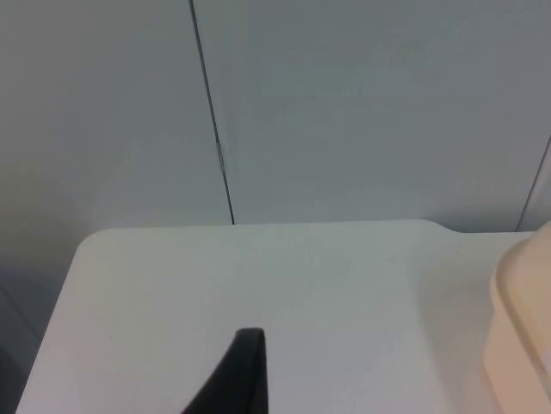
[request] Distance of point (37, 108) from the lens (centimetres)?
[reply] about 61.4 cm
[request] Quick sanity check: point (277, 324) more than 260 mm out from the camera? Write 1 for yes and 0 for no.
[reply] 1
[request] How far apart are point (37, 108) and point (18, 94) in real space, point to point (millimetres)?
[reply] about 24 mm
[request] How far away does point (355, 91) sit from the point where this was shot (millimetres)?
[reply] about 592 mm
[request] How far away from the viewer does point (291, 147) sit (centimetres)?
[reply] about 64.9 cm
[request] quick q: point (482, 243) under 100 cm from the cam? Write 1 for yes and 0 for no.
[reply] 1
